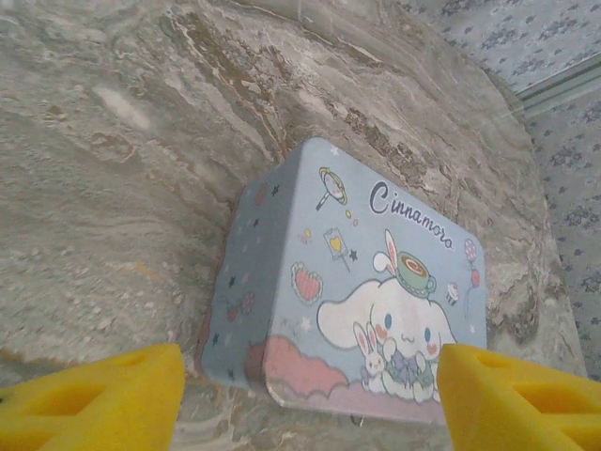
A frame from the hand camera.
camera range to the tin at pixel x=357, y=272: 0.187 m
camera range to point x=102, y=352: 0.174 m
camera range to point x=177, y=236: 0.211 m
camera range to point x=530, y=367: 0.075 m
